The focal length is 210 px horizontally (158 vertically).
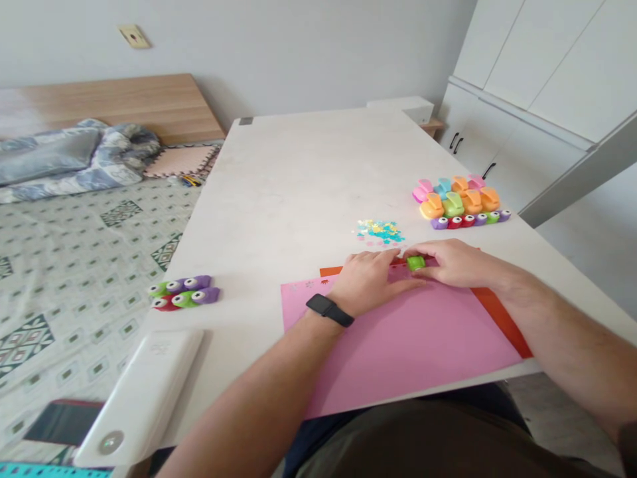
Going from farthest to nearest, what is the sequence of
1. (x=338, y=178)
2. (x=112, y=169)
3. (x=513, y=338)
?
(x=112, y=169)
(x=338, y=178)
(x=513, y=338)

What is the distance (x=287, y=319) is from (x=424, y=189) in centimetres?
42.7

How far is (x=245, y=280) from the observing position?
1.270 feet

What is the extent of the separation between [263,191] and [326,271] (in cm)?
34.3

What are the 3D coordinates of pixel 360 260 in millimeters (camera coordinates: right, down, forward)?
(60, 40, 290)

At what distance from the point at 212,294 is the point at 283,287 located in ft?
0.359

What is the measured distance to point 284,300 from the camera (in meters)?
0.347

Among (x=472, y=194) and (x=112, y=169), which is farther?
(x=112, y=169)

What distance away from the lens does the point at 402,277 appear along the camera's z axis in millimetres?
327

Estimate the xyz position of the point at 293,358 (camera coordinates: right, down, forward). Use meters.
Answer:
(-0.024, 0.166, 0.228)

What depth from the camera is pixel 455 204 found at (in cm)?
37.6

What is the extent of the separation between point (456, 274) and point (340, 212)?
0.292 meters

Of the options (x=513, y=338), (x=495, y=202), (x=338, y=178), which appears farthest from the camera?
(x=338, y=178)

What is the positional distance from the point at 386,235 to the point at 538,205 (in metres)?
1.623

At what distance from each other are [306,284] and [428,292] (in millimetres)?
201

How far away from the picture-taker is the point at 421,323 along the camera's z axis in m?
0.281

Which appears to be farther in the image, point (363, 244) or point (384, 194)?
point (384, 194)

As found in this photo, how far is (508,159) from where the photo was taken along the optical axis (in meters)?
0.827

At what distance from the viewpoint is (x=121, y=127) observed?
1259mm

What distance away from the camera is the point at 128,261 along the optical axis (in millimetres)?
929

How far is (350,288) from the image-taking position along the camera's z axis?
26.5cm

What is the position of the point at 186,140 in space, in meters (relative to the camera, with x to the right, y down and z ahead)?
(-0.837, -0.845, 1.490)
